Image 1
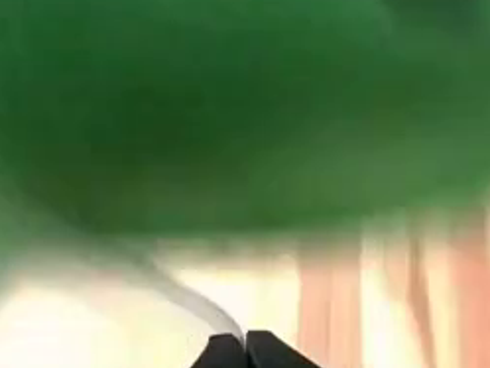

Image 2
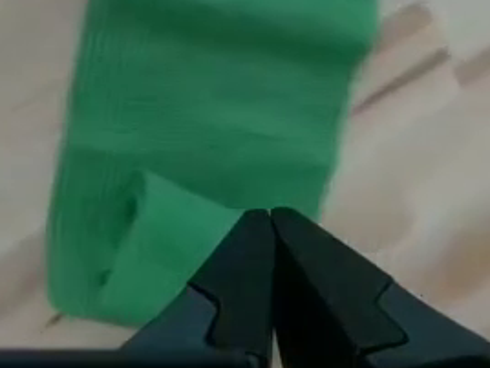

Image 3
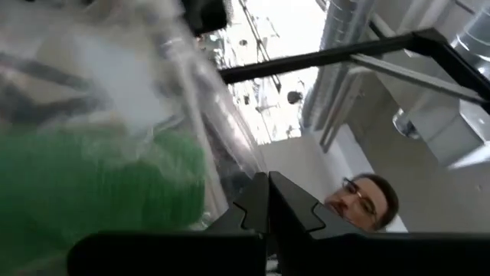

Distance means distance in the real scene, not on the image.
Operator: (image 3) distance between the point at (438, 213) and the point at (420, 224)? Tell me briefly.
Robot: About 341 mm, straight-line.
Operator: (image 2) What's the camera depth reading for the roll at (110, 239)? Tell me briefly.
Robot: Roughly 208 mm.
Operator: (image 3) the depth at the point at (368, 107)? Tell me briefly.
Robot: Depth: 3094 mm.
